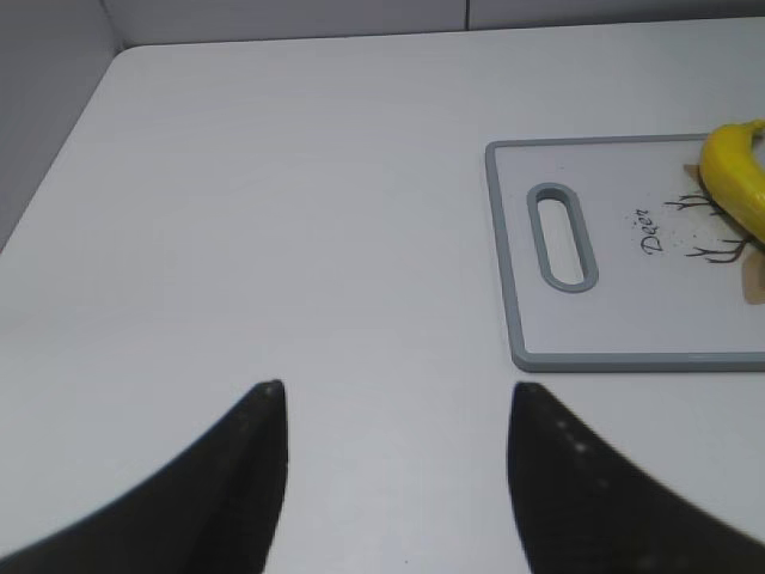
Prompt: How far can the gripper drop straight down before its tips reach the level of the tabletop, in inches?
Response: 8.8 in

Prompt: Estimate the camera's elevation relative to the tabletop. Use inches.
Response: 13.3 in

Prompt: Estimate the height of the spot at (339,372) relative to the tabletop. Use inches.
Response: 0.0 in

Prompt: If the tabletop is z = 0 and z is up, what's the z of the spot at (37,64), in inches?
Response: 2.6 in

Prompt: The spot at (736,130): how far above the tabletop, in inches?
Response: 1.4 in

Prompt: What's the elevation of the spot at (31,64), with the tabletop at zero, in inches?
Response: 2.8 in

